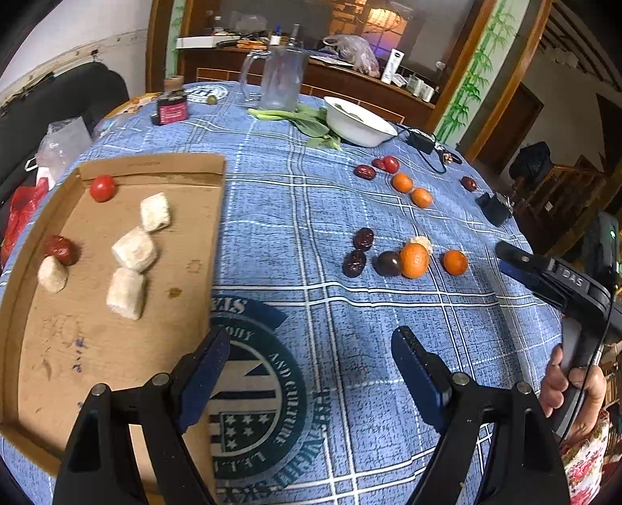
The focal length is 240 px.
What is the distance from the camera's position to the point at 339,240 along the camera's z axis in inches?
9.90

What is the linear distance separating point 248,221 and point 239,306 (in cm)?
9.0

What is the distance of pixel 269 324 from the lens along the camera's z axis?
0.17m

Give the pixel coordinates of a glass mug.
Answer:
(279, 77)

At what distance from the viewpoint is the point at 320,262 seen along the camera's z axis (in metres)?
0.22

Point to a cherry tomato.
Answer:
(103, 188)

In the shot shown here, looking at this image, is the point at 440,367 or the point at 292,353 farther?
the point at 292,353

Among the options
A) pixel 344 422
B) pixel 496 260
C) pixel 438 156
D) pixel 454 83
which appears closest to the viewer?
pixel 344 422

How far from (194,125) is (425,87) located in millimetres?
892

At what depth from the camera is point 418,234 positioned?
11.49 inches

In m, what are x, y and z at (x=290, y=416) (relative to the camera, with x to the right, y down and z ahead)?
(-0.014, 0.109, 0.135)

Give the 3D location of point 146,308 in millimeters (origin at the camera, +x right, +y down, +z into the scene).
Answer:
(-125, 41, 149)

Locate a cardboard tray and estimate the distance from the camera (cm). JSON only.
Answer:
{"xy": [114, 352], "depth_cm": 12.0}

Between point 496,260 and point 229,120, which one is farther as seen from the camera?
point 229,120

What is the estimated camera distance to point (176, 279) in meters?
0.17

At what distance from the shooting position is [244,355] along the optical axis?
0.509 ft

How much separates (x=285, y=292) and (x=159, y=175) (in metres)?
0.19

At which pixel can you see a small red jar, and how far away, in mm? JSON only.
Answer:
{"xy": [172, 108], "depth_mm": 303}

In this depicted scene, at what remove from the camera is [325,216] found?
0.27 meters

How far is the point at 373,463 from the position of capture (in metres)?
0.12

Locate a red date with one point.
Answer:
(62, 249)

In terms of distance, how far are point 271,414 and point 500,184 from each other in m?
4.83
